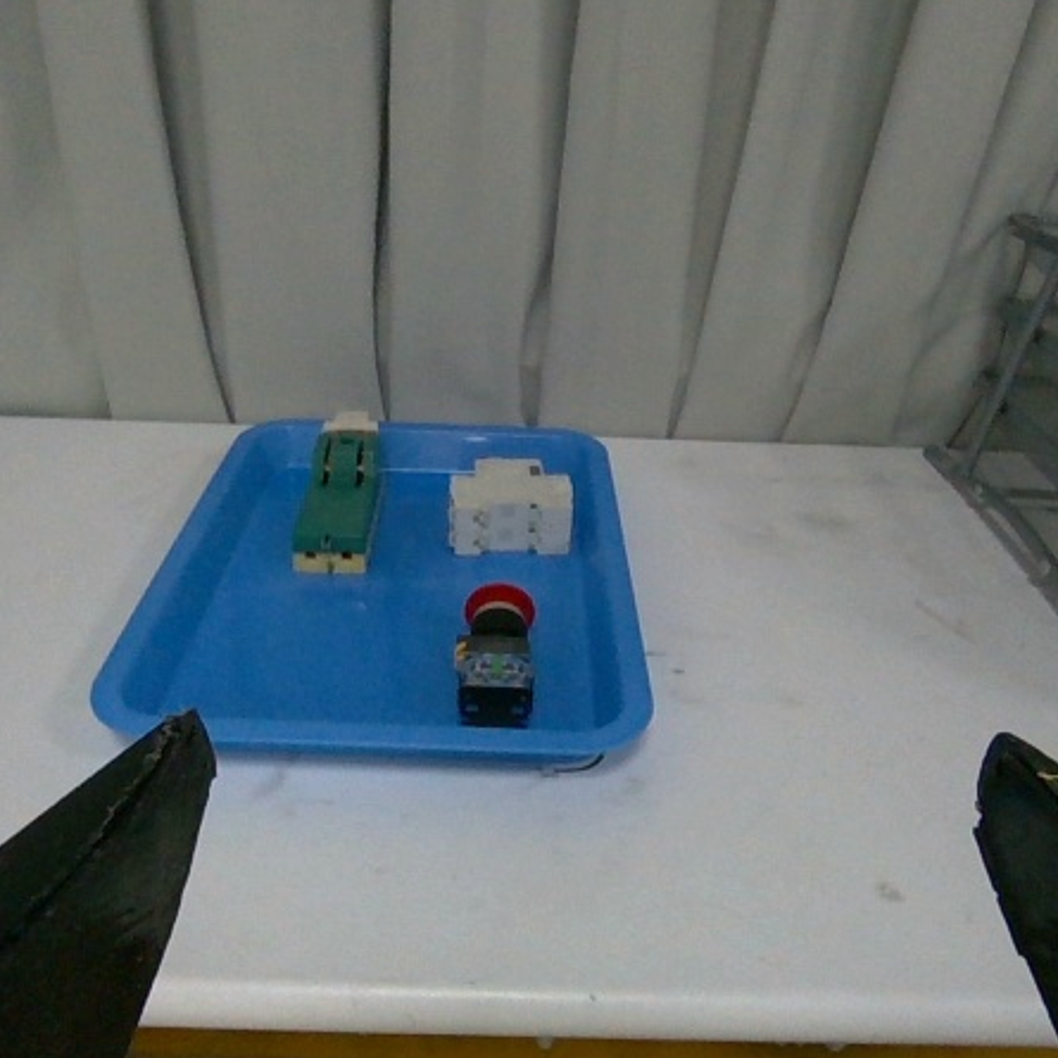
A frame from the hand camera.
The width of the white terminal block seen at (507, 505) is 3 inches.
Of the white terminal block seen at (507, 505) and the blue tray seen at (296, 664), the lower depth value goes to the blue tray.
